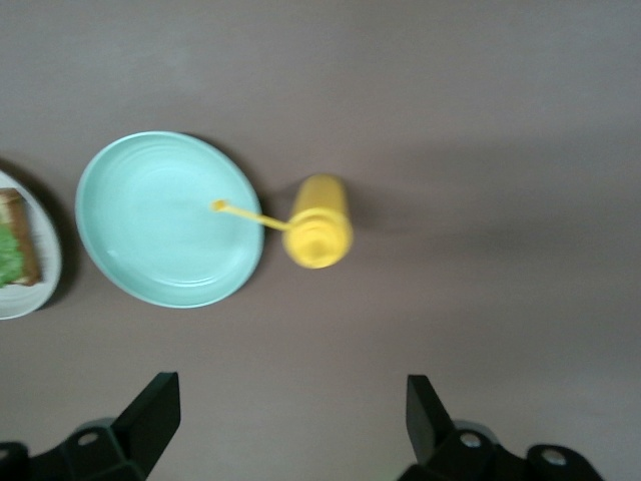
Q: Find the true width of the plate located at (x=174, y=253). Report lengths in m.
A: About 0.178 metres.
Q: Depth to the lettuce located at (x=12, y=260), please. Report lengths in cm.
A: About 43.1 centimetres.
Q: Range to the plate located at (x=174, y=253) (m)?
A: About 0.448 metres.
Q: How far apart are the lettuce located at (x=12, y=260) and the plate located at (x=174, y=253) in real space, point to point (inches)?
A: About 7.0 inches.
